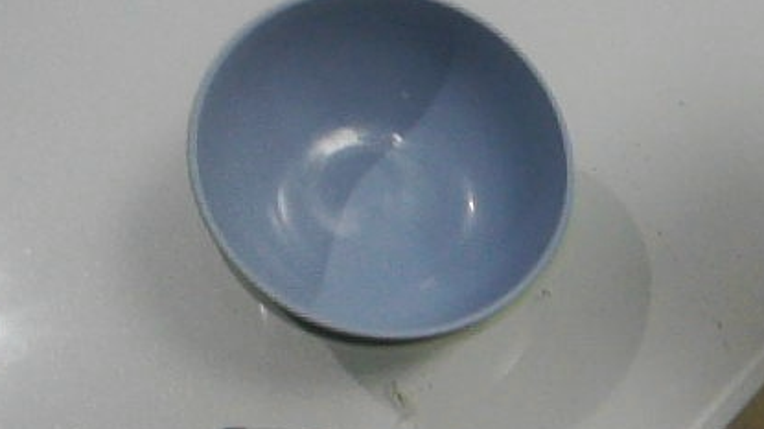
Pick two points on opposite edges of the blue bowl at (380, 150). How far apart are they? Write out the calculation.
Actual size ≈ 13.3 cm
Edges: (190, 164), (569, 164)
Size in pixels = 569 − 190 = 379 px
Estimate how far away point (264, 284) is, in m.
0.290
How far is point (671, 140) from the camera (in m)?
0.415
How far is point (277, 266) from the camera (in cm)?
33.3
